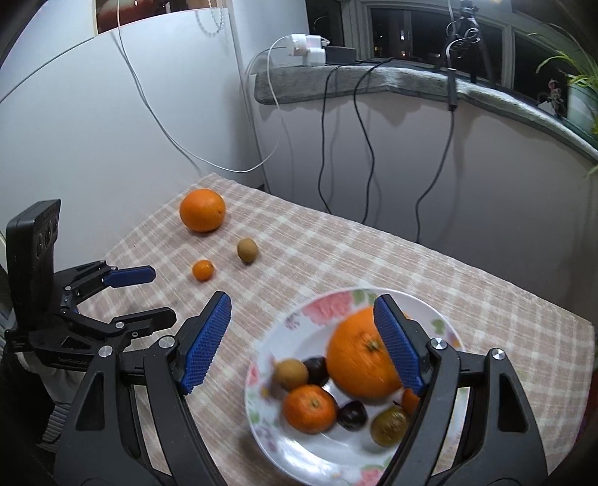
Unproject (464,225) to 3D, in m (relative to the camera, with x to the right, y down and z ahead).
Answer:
(0.323, -0.021, 0.371)

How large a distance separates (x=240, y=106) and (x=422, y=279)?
1.748ft

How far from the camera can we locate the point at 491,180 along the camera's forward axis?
285 mm

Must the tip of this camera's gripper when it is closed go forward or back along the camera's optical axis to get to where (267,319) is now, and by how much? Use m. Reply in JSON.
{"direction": "forward", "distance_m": 0.095}

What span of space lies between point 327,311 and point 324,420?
9.6cm

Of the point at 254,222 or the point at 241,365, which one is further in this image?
the point at 254,222

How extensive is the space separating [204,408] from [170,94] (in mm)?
504

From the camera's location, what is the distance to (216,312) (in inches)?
3.79

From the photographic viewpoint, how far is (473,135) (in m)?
0.265

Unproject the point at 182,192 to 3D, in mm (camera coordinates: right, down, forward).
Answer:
(-249, -91, 434)

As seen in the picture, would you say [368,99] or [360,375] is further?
[368,99]

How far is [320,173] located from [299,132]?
0.108m

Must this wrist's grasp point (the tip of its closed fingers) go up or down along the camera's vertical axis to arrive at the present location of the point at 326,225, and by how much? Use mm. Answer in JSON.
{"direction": "up", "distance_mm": 51}

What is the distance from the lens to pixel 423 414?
0.042m

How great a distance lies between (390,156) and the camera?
39.3 cm

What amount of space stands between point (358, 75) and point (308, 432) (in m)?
0.474

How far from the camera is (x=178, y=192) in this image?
1.463ft

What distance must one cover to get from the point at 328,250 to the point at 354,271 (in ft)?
0.148

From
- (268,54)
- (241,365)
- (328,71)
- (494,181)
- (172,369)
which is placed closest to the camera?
(172,369)

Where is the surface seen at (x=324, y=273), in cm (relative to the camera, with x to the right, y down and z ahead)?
(2.7, 4.2, 25.8)

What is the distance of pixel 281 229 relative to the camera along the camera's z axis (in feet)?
1.039

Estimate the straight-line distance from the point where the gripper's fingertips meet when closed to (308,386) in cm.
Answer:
7.6

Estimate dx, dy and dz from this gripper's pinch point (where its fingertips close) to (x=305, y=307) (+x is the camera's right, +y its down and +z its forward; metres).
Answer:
(0.003, 0.025, 0.065)

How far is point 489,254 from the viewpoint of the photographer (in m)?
0.361

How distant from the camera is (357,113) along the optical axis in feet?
1.109

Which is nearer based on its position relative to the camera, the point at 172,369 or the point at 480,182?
the point at 172,369

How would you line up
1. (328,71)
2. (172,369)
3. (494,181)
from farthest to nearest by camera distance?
1. (328,71)
2. (494,181)
3. (172,369)
